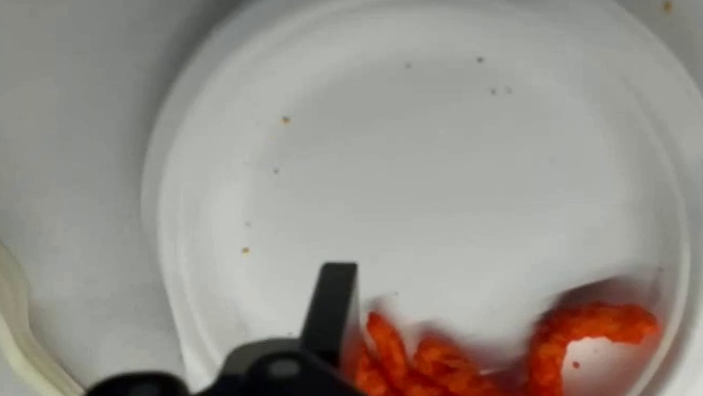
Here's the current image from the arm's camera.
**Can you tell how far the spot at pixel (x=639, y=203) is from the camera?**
188 millimetres

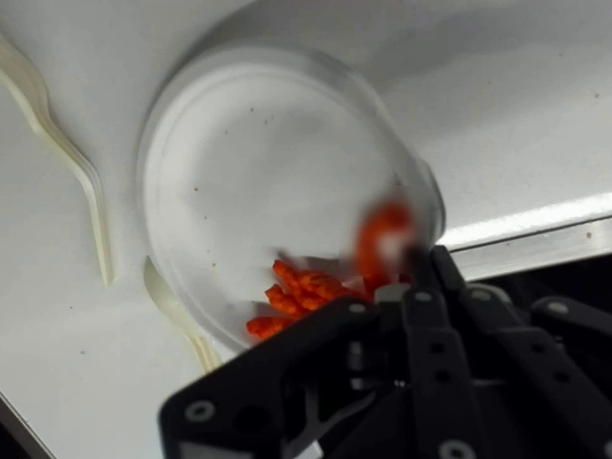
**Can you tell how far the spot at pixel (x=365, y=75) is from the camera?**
186 millimetres

